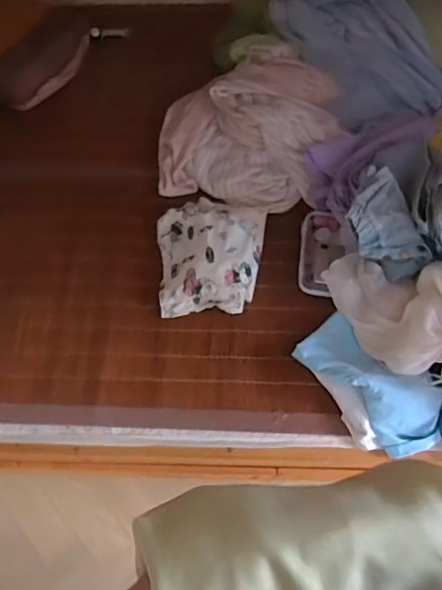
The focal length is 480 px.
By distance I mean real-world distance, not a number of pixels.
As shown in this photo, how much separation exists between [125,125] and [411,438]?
3.772 feet

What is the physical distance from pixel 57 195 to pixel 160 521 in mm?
1316

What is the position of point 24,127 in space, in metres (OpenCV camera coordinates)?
(-0.594, -0.506, 1.454)

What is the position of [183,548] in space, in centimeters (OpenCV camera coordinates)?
(-1.7, 11.3, 21.1)

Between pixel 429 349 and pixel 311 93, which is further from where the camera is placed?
pixel 311 93

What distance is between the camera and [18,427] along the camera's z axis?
106.1 cm

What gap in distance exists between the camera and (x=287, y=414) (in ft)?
3.457

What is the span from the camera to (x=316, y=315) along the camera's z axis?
111.9 cm

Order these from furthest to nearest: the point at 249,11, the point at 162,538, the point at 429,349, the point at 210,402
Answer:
1. the point at 249,11
2. the point at 210,402
3. the point at 429,349
4. the point at 162,538

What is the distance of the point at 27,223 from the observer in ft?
4.460

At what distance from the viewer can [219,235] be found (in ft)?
3.748

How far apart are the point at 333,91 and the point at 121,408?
3.461 ft

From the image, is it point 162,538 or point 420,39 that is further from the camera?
point 420,39

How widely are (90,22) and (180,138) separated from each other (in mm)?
642

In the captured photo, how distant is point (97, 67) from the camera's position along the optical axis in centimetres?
151.6

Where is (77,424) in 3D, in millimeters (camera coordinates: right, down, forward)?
(-316, 286, 1047)

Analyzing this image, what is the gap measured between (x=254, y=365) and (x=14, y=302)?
620mm

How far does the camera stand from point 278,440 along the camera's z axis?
103.3 centimetres

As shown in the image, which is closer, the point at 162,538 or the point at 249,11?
the point at 162,538

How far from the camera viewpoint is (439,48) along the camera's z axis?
139.9 cm

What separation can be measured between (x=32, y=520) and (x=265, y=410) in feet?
2.684

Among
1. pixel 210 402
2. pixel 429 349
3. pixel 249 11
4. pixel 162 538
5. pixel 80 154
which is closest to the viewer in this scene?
pixel 162 538

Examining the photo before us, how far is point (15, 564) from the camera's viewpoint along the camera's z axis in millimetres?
1359
